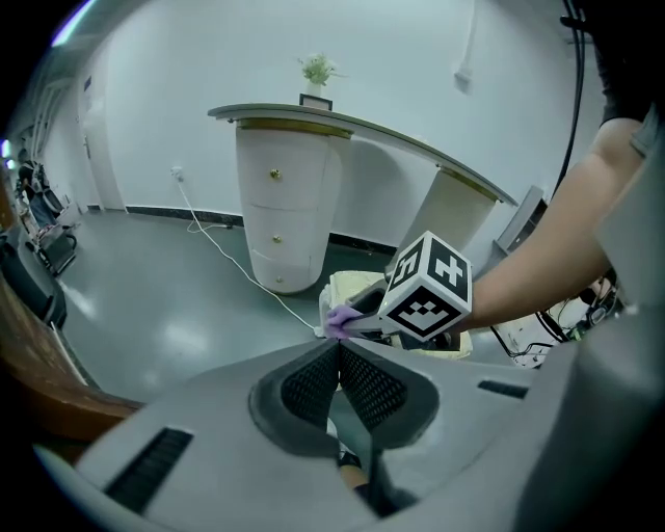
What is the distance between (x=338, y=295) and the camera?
35.2cm

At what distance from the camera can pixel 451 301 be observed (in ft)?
0.36

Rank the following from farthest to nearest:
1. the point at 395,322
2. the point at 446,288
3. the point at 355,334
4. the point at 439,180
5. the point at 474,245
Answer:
the point at 474,245 → the point at 439,180 → the point at 355,334 → the point at 395,322 → the point at 446,288

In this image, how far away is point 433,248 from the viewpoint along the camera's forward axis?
0.13m

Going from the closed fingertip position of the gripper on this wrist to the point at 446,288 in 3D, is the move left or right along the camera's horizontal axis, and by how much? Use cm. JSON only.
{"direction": "right", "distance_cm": 8.5}

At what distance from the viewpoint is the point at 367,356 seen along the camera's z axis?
76mm

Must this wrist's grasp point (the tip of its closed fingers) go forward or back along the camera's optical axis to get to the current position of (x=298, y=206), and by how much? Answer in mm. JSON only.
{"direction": "forward", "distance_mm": 355}

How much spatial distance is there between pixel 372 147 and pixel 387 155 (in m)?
0.10

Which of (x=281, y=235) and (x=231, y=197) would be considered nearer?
(x=281, y=235)

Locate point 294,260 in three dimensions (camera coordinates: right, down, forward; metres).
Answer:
(-0.160, -0.010, 0.628)

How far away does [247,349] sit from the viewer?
566 millimetres

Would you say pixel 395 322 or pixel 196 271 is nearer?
pixel 395 322

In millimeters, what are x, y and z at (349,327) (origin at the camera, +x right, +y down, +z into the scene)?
(25, 103, 235)

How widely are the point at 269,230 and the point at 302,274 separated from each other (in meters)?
0.28

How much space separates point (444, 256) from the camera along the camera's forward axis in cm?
13.2

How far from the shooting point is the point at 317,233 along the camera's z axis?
0.60 meters

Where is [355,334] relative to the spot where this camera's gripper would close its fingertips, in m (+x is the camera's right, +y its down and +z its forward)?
(0.027, 0.060, 0.123)

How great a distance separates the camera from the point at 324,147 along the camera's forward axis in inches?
14.50

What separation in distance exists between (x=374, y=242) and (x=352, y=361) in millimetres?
1132

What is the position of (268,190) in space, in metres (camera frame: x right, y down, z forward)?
(-0.188, -0.209, 0.410)

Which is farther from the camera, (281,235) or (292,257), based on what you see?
(292,257)

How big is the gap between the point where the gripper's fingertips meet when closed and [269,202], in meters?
0.45

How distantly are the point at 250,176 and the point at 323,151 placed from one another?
22.1cm

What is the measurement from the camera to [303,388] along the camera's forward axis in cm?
6.2

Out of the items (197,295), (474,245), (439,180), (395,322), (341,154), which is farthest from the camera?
(474,245)

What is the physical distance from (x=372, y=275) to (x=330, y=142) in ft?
1.25

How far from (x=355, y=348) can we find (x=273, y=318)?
0.70 m
